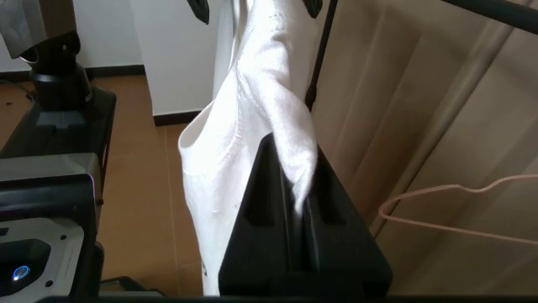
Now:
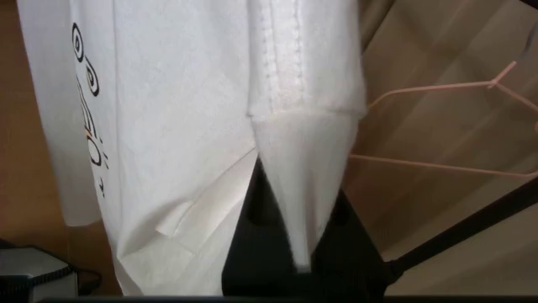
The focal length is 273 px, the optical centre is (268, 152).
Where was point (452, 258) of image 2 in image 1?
out of view
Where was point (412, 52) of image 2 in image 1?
[521, 107]
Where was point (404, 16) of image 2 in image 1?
[506, 71]
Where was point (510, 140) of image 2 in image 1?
out of view
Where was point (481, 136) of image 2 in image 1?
out of view
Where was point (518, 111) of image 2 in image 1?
out of view
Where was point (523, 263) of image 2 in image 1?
out of view
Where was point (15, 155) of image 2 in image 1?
[138, 206]
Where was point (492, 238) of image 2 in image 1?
out of view
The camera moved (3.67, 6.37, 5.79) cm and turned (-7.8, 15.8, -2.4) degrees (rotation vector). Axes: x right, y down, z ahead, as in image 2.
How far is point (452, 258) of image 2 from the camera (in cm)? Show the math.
Same point in image 1: out of view, so can't triangulate
Depth by eye ≈ 61.9 cm
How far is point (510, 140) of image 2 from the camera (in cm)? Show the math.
Same point in image 1: out of view, so can't triangulate
Depth by eye ≈ 46.8 cm
